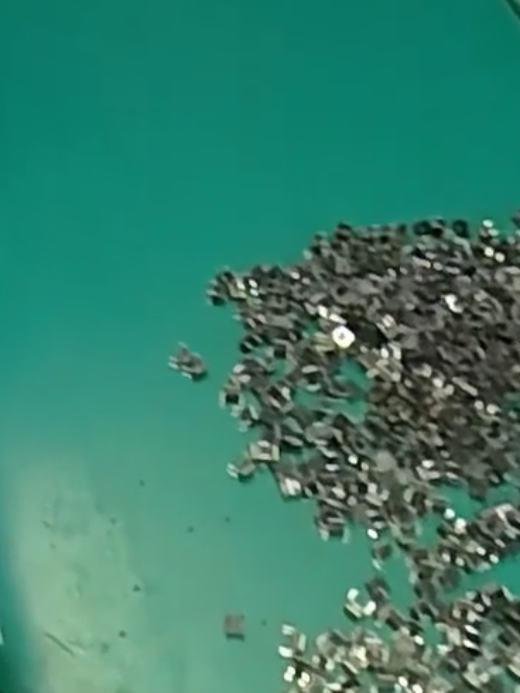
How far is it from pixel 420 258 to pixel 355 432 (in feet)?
0.264

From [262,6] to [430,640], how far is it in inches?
13.61

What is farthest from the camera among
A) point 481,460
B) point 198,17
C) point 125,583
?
point 198,17

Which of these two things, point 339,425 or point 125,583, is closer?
point 125,583

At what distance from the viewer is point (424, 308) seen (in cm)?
35.4

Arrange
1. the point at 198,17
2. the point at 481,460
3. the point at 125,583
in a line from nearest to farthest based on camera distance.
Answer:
the point at 125,583 → the point at 481,460 → the point at 198,17

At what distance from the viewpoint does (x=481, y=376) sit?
0.343 metres

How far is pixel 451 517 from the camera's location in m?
0.316

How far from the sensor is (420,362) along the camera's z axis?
346 millimetres

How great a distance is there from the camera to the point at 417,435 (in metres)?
0.331

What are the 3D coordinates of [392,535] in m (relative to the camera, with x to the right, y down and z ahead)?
(0.044, 0.063, 0.313)

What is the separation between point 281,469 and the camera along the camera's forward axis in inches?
12.67

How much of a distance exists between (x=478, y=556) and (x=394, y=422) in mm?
55

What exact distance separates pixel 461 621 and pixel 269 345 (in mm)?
119

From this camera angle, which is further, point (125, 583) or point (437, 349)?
point (437, 349)

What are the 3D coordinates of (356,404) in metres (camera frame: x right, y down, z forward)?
(0.035, 0.021, 0.339)

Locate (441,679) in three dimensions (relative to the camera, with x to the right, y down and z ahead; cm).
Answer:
(5.6, 10.3, 28.6)

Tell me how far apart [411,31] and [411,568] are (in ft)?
1.021

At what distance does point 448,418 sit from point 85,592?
5.45 inches

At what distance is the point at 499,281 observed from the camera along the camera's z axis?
1.197ft

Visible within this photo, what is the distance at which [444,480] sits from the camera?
12.82 inches

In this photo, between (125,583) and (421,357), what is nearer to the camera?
(125,583)

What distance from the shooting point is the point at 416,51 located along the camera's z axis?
0.512 m
